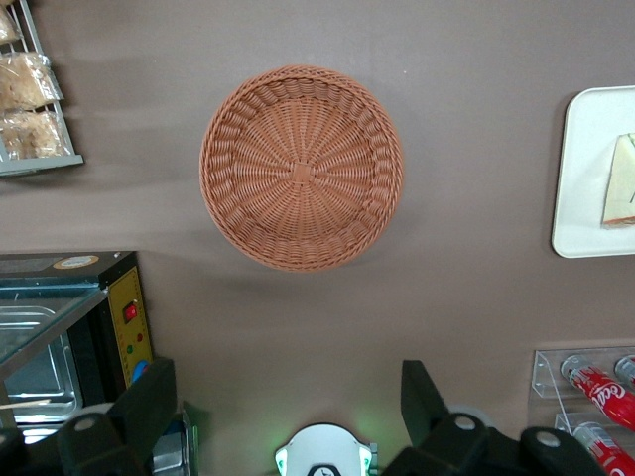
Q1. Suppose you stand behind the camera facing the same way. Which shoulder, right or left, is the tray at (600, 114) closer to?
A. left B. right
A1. B

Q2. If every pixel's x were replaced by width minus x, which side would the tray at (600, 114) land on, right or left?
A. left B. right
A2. A

